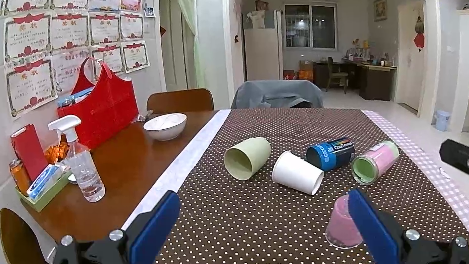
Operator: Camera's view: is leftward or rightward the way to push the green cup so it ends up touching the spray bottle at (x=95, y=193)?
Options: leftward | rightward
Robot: leftward
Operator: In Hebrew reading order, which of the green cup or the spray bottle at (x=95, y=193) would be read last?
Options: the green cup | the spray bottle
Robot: the spray bottle
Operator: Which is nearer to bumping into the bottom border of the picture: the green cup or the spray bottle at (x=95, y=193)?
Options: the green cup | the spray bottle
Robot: the spray bottle
